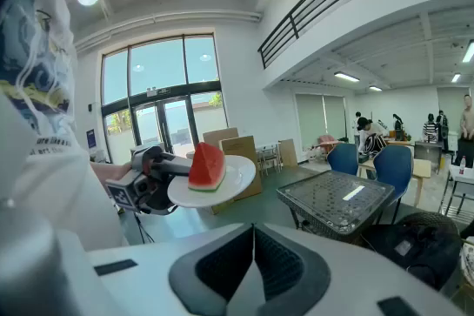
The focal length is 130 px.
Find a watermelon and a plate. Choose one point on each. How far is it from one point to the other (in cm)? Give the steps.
Watermelon: pixel (208, 167), depth ≈ 18.6 cm
Plate: pixel (232, 182), depth ≈ 19.4 cm
Offset across the image ≈ 4.1 cm
Depth offset = 19.4 − 18.6 = 0.8 cm
Total distance = √(offset across the image² + depth offset²) = √(4.1² + 0.8²) = 4.2 cm
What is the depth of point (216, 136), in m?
2.57
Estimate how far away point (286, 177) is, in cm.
313.5
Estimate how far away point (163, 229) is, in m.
1.66
